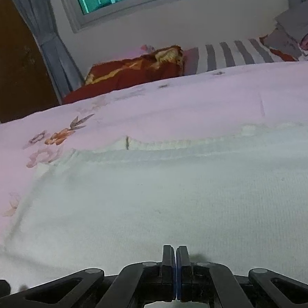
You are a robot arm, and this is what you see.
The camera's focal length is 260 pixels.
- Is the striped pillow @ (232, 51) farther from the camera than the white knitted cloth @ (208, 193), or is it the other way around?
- the striped pillow
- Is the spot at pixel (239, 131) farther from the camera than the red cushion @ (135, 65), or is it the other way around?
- the red cushion @ (135, 65)
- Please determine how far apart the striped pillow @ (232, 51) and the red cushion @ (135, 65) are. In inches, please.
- 22.2in
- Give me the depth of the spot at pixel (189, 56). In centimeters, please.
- 150.1cm
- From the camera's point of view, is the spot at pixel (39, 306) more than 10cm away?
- nope
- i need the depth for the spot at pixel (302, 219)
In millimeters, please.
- 166mm
